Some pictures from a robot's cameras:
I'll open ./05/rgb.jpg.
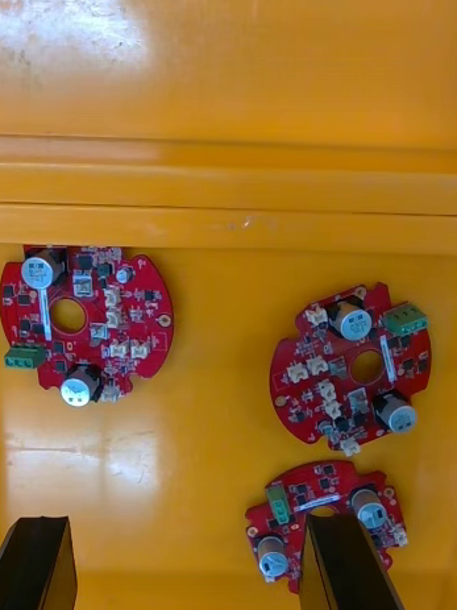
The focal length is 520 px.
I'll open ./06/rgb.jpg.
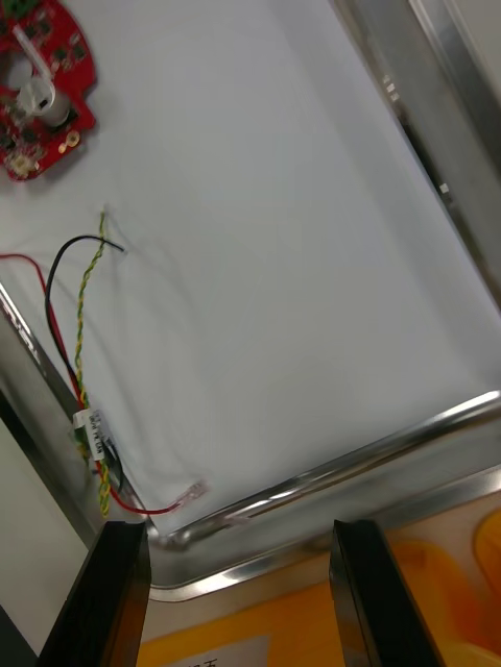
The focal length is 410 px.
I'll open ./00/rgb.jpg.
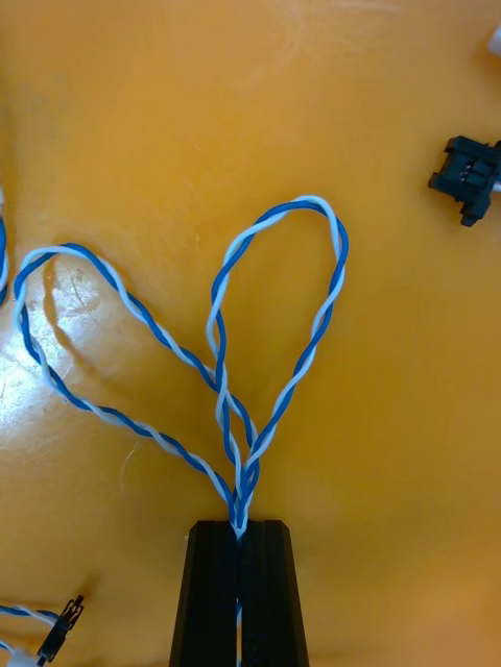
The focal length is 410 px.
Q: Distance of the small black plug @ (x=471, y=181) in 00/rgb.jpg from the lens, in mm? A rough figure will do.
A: 68 millimeters.
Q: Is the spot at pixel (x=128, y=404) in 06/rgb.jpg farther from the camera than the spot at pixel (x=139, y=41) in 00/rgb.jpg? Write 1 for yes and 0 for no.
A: 1
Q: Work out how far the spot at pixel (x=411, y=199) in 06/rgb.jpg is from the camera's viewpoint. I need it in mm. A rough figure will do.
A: 180 millimeters.
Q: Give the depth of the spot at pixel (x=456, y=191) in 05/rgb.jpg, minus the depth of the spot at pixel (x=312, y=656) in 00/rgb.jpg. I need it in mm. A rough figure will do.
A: 76 millimeters.
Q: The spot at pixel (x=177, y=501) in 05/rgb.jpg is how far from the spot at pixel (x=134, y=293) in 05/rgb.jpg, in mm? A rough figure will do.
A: 140 millimeters.
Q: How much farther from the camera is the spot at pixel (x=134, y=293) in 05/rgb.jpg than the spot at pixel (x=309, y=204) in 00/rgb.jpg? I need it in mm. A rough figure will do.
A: 178 millimeters.
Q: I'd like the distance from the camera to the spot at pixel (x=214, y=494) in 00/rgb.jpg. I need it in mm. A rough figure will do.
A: 96 millimeters.
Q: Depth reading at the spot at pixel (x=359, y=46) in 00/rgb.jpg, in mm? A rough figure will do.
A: 64 millimeters.
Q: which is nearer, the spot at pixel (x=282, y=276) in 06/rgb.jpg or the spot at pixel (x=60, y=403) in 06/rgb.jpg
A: The spot at pixel (x=282, y=276) in 06/rgb.jpg.
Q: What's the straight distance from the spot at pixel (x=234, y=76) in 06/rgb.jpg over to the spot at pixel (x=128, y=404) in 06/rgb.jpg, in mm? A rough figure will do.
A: 172 millimeters.
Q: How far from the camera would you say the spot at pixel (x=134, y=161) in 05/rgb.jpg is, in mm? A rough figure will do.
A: 192 millimeters.
